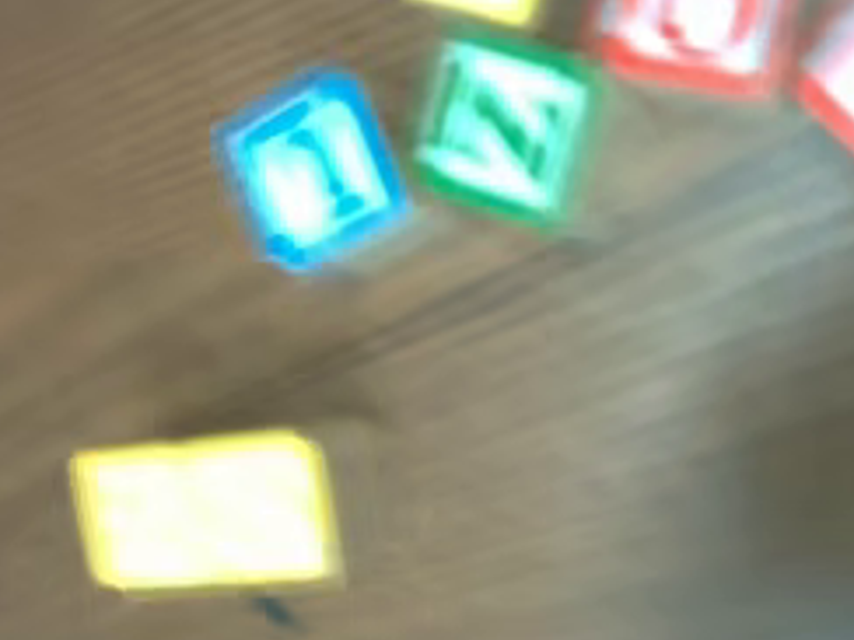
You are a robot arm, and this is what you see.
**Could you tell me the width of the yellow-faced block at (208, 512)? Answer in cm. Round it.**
Approximately 3 cm.

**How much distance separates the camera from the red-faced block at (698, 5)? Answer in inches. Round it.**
About 7 in.

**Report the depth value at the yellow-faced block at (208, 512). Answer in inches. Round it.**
Depth: 9 in.

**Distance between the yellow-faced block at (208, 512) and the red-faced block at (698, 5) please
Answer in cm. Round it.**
Best guess: 14 cm.

